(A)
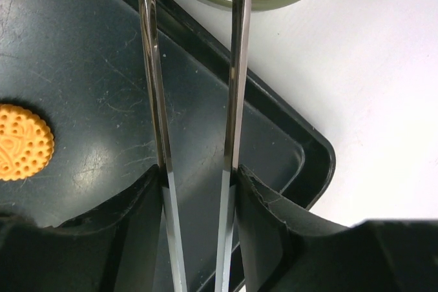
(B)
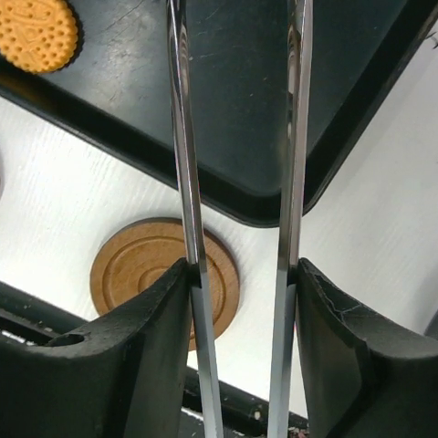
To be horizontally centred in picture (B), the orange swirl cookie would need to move right.
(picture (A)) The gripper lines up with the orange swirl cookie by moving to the left.
